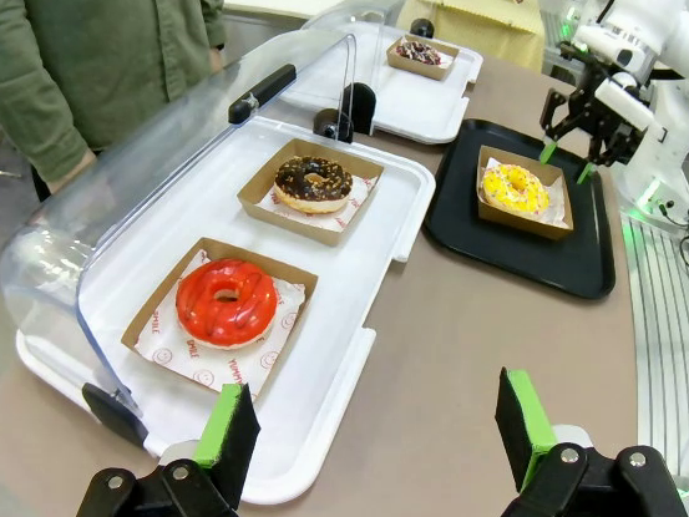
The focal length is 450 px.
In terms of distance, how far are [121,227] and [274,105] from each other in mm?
494

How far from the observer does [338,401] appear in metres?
0.353

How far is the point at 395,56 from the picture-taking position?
0.827 meters

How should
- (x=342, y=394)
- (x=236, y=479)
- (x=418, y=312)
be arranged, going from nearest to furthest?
1. (x=236, y=479)
2. (x=342, y=394)
3. (x=418, y=312)

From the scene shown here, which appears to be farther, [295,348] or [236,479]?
[295,348]

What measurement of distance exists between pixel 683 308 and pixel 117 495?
0.928 m

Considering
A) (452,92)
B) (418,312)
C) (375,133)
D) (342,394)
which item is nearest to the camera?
(342,394)

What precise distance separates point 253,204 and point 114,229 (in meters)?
0.256

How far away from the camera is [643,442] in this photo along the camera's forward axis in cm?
50.9

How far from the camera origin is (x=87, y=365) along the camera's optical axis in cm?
28.3

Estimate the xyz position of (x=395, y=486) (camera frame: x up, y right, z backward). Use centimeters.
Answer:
(-18.3, 4.1, -33.0)

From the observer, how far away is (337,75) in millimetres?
736

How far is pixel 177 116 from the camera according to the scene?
11.80 inches

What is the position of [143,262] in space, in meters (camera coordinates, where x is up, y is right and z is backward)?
(-0.004, -0.211, -0.444)

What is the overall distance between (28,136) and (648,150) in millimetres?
1152

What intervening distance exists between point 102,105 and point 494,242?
22.37 inches

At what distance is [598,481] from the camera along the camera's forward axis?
0.085 metres

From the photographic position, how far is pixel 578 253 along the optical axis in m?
0.549

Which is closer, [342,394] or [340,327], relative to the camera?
[342,394]

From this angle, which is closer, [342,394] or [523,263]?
[342,394]

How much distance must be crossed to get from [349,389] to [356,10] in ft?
1.596

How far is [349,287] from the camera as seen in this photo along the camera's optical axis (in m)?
0.458

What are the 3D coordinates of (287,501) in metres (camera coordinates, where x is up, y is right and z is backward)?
(-0.187, -0.044, -0.311)
